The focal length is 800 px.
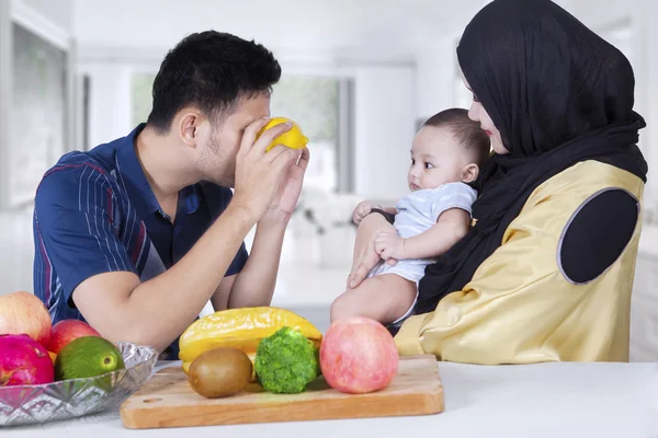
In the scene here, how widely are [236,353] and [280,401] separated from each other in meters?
0.09

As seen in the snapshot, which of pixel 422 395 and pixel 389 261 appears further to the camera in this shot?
pixel 389 261

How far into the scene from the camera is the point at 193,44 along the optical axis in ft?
5.89

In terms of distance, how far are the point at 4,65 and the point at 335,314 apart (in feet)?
10.3

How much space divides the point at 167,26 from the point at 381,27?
2.32 meters

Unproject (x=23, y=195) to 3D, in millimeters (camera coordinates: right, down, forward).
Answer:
(-1744, -135, 4586)

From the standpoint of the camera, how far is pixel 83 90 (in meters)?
10.1

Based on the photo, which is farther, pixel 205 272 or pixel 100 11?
pixel 100 11

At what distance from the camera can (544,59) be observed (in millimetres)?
1506

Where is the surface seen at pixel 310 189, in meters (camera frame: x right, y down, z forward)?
(-0.13, -0.21, 5.93)

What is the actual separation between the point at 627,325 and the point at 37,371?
3.48ft

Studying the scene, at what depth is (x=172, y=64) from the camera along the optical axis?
180cm

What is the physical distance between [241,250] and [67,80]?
424cm

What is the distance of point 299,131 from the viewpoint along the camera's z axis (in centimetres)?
172

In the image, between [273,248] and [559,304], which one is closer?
[559,304]

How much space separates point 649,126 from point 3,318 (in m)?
3.87

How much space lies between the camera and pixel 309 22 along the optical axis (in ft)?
27.8

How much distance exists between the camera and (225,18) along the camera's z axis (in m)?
8.25

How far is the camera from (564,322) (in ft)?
4.71

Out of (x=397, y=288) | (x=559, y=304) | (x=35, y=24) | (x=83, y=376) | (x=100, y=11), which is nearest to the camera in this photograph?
(x=83, y=376)

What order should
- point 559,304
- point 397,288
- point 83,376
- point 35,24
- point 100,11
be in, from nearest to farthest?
point 83,376
point 559,304
point 397,288
point 35,24
point 100,11

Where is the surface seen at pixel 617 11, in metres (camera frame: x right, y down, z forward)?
(1.67, -1.20, 4.65)

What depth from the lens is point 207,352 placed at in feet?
3.60
